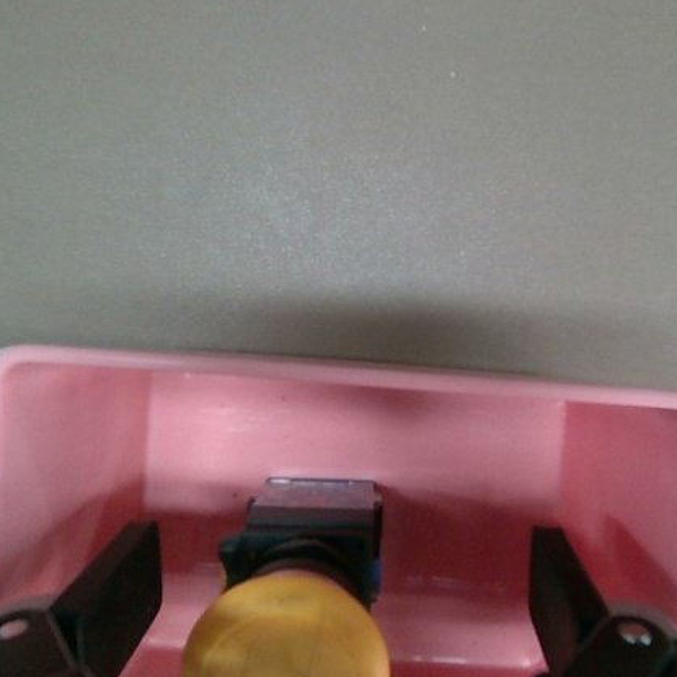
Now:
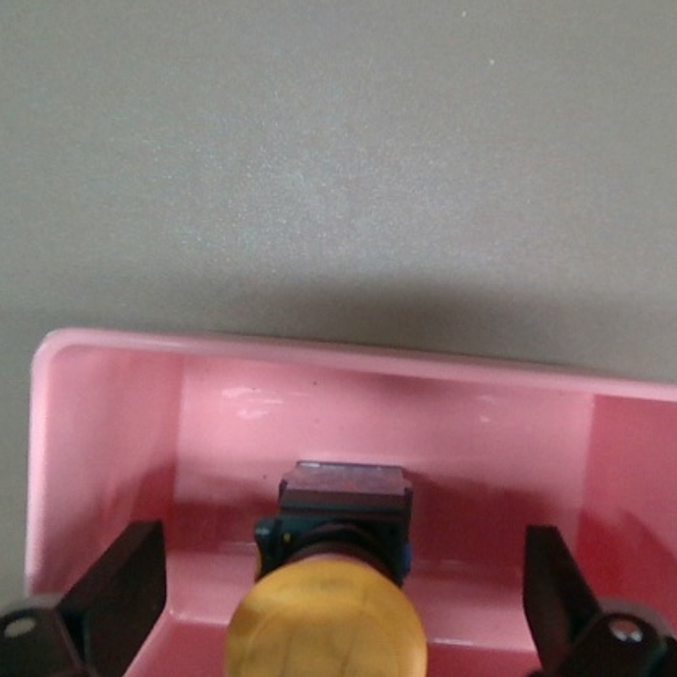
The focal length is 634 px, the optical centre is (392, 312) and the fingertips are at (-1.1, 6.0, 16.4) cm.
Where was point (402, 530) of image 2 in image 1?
[370, 545]
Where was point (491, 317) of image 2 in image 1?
[460, 328]
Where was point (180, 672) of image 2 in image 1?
out of view
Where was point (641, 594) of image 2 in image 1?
[623, 599]
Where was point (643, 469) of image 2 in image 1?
[613, 474]
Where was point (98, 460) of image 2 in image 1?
[56, 478]
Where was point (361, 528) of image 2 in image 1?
[328, 543]
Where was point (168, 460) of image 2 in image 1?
[135, 478]
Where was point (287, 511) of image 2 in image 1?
[254, 528]
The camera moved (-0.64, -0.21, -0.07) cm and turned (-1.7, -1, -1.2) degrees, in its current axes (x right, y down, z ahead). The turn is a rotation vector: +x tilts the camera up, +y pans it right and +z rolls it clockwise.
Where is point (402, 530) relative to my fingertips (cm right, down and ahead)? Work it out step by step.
Match in image 1: (370, 545)
Lens distortion: small
Corrected for the turn = (370, 545) rotated by (1.7, 1, 1.2) degrees = (377, 523)
Disparity in x = 377 - 402 = -25 px
Pixels from centre = 377 - 392 = -15 px
Depth = (focal length * move right - pixels from centre * move ahead) / disparity = (634 * (-0.64) - (-15) * (-0.07)) / (-25) = (-405.76 - 1.05) / (-25) = -406.81 / (-25) = 16.3 cm
Right of the camera = (x - centre x) * depth / focal length = (402 - 392) * 16.3 / 634 = 0.3 cm
Down from the camera = (y - centre y) * depth / focal length = (530 - 312) * 16.3 / 634 = 5.6 cm
Offset = (right, down, depth) - fingertips = (0.3, 5.6, 16.3) - (-1.1, 6.0, 16.4) = (1.4, -0.4, -0.1) cm
Between the fingers? yes
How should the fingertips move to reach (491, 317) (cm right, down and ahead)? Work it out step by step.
Match in image 1: (460, 328)
Lens distortion: small
Corrected for the turn = (460, 328) rotated by (1.7, 1, 1.2) degrees = (471, 311)
Disparity in x = 471 - 491 = -20 px
Pixels from centre = 471 - 392 = 79 px
Depth = (focal length * move right - pixels from centre * move ahead) / disparity = (634 * (-0.64) - 79 * (-0.07)) / (-20) = (-405.76 - (-5.53)) / (-20) = -400.23 / (-20) = 20.0 cm
Right of the camera = (x - centre x) * depth / focal length = (491 - 392) * 20.0 / 634 = 3.1 cm
Down from the camera = (y - centre y) * depth / focal length = (317 - 312) * 20.0 / 634 = 0.2 cm
Offset = (right, down, depth) - fingertips = (3.1, 0.2, 20.0) - (-1.1, 6.0, 16.4) = (4.2, -5.8, 3.6) cm
Between the fingers? no
